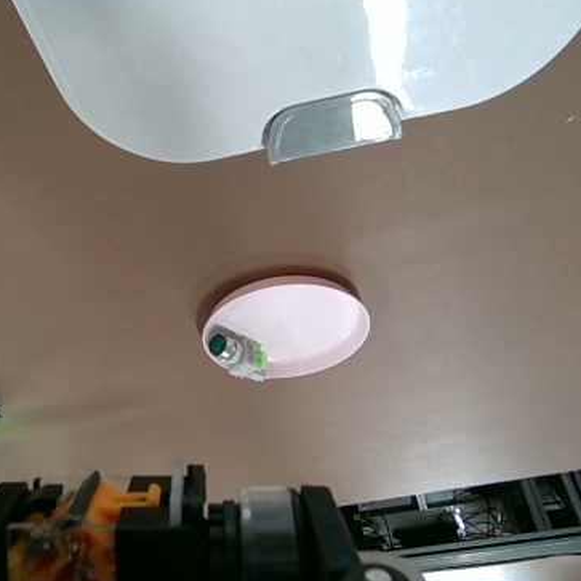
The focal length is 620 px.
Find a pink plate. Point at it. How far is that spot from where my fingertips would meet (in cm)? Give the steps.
Where the fingertips would meet: at (163, 531), depth ≈ 16.4 cm
Pink plate: at (309, 322), depth ≈ 67.1 cm
Ahead = object depth − fingertip depth = 67.1 − 16.4 = 50.7 cm
Right of the fingertips ≈ 12.7 cm
Down from the fingertips ≈ -3.4 cm
Total distance = √(ahead² + right² + down²) = √(50.7² + 12.7² + (-3.4)²) = 52.4 cm
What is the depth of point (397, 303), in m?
0.66
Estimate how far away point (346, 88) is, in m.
0.28
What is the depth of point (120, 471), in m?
1.00
